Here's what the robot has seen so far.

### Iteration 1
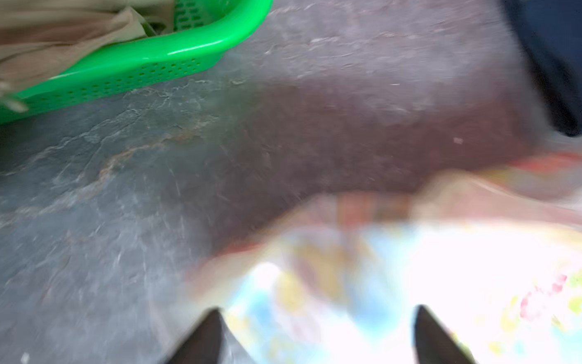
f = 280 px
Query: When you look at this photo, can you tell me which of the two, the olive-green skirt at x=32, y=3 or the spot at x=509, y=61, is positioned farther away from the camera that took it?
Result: the spot at x=509, y=61
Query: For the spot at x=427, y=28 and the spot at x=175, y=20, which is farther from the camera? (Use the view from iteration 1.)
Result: the spot at x=427, y=28
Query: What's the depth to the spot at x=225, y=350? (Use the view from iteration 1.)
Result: approximately 23.6 cm

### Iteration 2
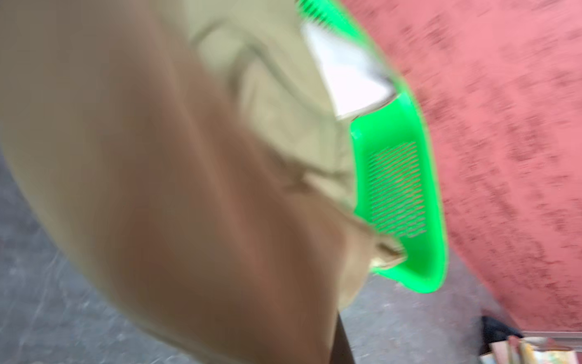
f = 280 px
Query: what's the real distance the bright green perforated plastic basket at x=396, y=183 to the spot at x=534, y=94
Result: approximately 20.8 cm
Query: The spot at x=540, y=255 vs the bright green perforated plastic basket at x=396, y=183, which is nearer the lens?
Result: the bright green perforated plastic basket at x=396, y=183
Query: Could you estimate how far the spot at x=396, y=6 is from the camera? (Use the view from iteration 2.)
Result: approximately 32.1 cm

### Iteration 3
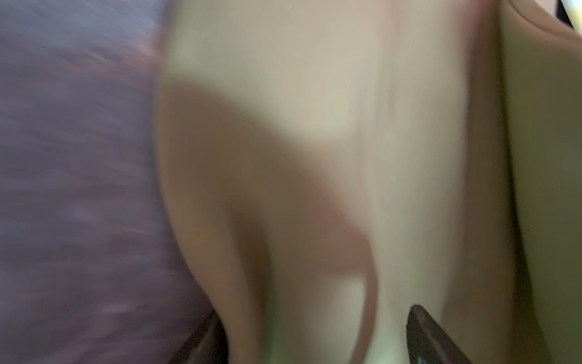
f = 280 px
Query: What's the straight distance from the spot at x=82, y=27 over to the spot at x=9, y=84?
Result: approximately 2.1 cm
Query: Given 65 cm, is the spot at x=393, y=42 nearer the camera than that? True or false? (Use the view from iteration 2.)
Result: true

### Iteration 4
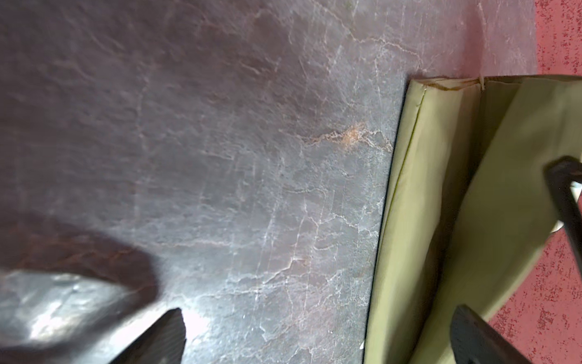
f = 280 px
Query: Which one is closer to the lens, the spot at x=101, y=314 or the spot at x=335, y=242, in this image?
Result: the spot at x=101, y=314
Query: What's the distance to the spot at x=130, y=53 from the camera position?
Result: approximately 8.5 cm
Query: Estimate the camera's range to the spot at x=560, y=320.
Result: approximately 59.2 cm
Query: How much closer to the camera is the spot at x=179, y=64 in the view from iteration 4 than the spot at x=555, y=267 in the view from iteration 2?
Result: 43.6 cm
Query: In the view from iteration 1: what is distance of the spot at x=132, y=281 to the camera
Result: approximately 23.0 cm
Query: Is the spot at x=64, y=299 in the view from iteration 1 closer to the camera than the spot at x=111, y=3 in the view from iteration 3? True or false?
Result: false
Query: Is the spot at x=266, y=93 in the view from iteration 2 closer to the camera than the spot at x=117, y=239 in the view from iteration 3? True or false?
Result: false
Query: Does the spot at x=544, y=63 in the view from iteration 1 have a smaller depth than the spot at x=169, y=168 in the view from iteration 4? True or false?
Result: false
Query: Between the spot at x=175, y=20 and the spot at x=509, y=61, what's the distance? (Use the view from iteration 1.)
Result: approximately 40.7 cm
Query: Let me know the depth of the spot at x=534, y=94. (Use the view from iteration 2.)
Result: approximately 32.6 cm
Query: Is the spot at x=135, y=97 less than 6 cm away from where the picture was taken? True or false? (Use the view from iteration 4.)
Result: false
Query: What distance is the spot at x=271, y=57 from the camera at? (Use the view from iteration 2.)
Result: approximately 29.1 cm
